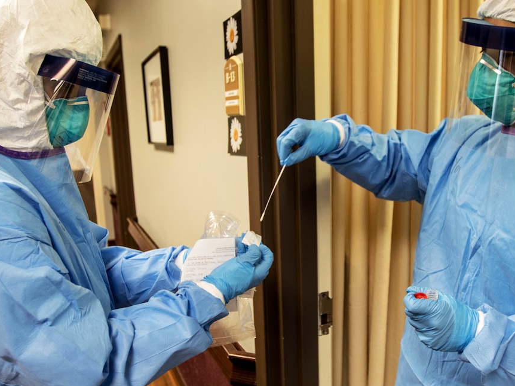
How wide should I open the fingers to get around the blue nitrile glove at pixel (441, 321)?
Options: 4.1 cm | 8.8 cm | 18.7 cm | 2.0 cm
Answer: 8.8 cm
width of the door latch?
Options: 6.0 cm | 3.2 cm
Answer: 3.2 cm
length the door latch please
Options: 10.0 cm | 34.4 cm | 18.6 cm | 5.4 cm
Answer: 10.0 cm
